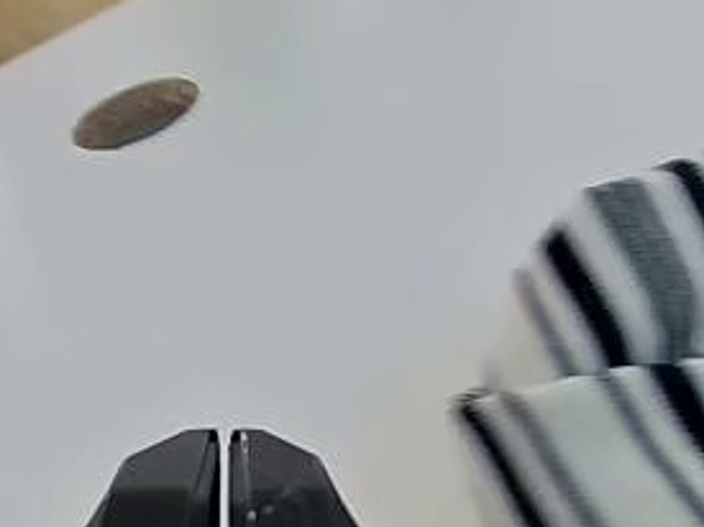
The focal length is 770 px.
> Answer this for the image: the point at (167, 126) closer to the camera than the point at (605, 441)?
No.
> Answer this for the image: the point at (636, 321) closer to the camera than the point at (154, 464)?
No.
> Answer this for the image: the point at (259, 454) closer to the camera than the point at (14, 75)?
Yes.
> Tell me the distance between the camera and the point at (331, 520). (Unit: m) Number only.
0.070
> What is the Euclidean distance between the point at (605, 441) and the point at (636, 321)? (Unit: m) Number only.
0.025
